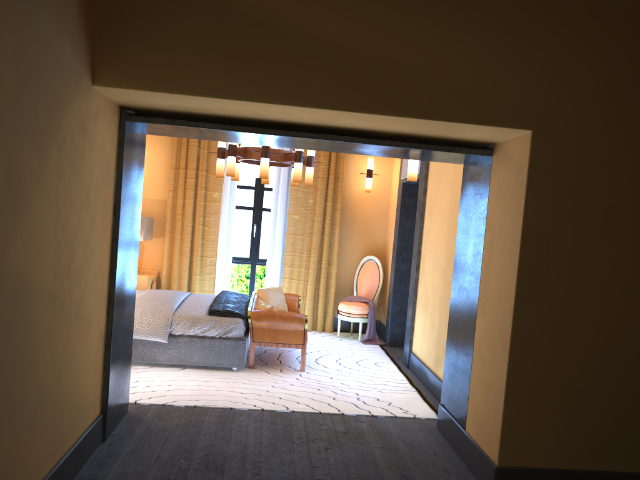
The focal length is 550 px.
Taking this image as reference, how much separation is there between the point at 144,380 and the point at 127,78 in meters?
2.94

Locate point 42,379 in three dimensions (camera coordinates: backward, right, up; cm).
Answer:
(-262, -132, -61)

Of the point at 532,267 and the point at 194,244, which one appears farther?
the point at 194,244

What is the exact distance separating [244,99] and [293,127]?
31.0 inches

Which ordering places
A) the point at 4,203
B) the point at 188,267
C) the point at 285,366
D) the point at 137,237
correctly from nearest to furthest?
the point at 4,203 < the point at 137,237 < the point at 285,366 < the point at 188,267

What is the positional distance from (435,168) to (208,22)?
3.43 m

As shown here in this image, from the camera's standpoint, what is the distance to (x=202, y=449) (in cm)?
369

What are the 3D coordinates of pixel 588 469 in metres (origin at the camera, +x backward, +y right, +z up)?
(-3.38, 1.64, -1.33)

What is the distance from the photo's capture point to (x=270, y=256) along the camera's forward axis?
309 inches

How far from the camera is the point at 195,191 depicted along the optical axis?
764 centimetres

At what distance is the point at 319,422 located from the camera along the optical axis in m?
4.36

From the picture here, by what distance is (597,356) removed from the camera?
11.0ft

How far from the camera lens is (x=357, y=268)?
8056mm

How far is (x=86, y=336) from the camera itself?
3.23 meters

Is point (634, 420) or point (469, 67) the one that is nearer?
point (469, 67)

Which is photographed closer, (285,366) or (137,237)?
(137,237)

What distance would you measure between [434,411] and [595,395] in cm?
169

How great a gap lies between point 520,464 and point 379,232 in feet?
16.3

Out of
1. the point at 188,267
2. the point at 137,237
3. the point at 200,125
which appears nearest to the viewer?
the point at 200,125

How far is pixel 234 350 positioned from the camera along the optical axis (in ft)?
18.0

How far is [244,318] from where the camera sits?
5626 mm

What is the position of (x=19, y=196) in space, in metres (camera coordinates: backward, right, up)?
(-2.24, -1.22, 0.22)

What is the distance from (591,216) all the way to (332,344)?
4326mm
